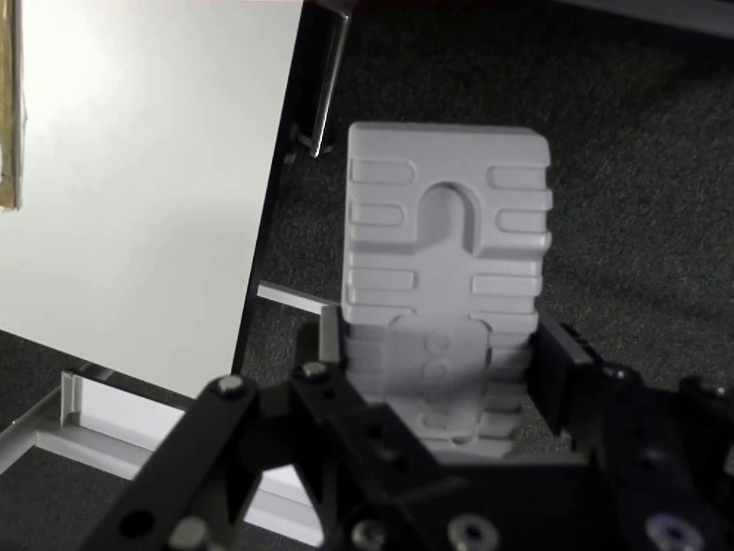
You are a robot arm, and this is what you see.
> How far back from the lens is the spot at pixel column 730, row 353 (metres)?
1.114 m
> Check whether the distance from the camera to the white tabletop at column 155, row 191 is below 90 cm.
yes
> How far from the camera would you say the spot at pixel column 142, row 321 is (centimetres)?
41.0 cm
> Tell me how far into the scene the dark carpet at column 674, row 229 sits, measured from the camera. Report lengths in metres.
1.039 m
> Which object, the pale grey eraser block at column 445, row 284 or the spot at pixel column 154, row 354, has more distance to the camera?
the spot at pixel column 154, row 354
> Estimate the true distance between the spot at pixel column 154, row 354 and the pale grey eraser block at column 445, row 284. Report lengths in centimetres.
34.1 cm
